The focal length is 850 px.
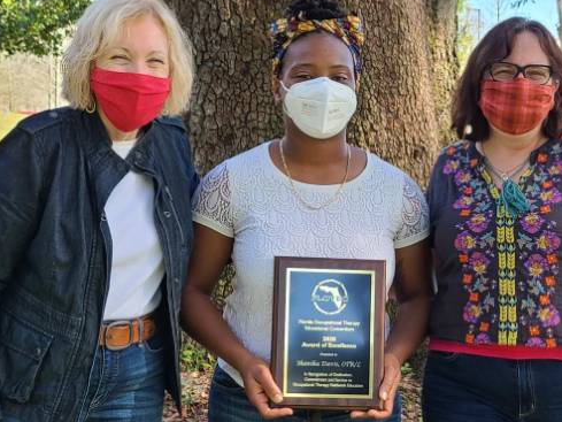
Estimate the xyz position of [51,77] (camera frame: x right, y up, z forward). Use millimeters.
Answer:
(-10590, 6176, 40819)

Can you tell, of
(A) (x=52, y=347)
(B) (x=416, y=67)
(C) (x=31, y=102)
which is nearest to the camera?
(A) (x=52, y=347)

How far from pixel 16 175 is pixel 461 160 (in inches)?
51.3

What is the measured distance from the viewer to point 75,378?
230 cm

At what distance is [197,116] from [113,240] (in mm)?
2470

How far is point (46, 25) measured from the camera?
574 inches

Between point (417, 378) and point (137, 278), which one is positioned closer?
point (137, 278)

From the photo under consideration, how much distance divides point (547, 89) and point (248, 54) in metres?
2.29

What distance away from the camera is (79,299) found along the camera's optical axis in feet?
7.51

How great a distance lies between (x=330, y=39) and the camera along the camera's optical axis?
2.44m

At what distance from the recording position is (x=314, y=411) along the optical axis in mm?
2344

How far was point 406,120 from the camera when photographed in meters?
4.61

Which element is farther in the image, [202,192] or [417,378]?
[417,378]

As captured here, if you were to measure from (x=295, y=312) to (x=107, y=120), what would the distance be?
772 mm

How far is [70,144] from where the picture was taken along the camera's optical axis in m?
2.35

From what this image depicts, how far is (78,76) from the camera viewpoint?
2.40 metres

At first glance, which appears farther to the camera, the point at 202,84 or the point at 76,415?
the point at 202,84

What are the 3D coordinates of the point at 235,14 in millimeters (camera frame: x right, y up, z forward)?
(-235, 1029, 4510)

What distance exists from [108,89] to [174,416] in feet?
9.70

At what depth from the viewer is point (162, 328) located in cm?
248

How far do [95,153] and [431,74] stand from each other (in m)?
2.99

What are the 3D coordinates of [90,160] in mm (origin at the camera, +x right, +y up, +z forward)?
(-513, 136, 2366)

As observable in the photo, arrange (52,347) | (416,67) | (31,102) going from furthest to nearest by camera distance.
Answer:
(31,102)
(416,67)
(52,347)
